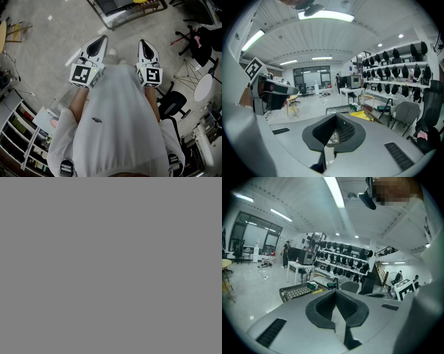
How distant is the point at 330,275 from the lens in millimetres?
1865

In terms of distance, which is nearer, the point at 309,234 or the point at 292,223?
the point at 292,223

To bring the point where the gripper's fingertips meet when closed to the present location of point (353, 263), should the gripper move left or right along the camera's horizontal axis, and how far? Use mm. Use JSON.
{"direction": "right", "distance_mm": 603}

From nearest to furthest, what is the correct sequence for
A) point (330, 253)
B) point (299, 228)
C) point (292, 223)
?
point (330, 253), point (292, 223), point (299, 228)

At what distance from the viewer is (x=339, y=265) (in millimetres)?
1996

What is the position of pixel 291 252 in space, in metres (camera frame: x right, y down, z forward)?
(-1.497, -0.454, 1.549)

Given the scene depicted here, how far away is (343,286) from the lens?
126.9 centimetres

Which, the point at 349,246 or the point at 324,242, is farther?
the point at 324,242

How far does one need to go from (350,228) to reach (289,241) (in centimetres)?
417.1

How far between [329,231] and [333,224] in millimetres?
656

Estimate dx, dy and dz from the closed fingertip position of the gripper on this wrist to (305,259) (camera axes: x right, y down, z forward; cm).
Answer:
(-89.2, -23.5, 141.8)

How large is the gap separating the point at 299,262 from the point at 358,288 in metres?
1.85

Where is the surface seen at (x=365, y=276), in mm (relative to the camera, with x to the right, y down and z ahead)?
(847, 306, 1277)

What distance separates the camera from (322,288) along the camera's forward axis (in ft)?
2.84

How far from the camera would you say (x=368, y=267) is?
142.0 centimetres

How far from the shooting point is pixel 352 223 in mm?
1761

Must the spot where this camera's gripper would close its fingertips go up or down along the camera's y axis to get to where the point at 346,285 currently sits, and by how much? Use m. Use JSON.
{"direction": "down", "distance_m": 0.444}

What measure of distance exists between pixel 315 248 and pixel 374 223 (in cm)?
604.1

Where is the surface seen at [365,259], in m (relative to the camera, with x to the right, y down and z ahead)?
(1.064, -0.168, 1.577)

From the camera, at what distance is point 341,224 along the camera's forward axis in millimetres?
2045

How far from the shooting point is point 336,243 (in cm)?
178.9

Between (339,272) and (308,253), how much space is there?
1.19 meters

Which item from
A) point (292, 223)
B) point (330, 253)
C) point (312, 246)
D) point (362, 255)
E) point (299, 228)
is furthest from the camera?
point (312, 246)

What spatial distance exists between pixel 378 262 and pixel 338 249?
567.7 centimetres

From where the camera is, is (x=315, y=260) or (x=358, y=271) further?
(x=315, y=260)

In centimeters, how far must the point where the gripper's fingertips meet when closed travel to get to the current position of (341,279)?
163.7

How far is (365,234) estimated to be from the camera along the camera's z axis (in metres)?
2.05
